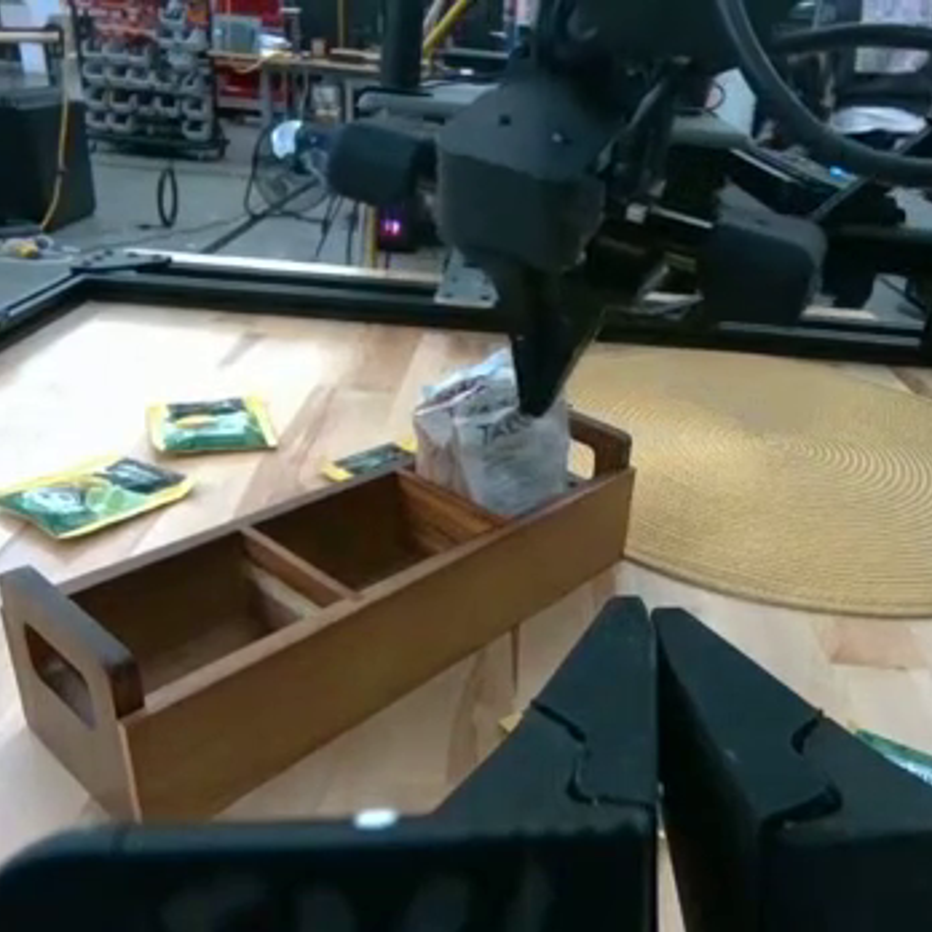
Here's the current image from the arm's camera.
Distance from the end of the fingers to the brown wooden box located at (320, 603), please.
8.7 inches

Distance from the end of the fingers to the bunched white sachets, please.
10.4 inches

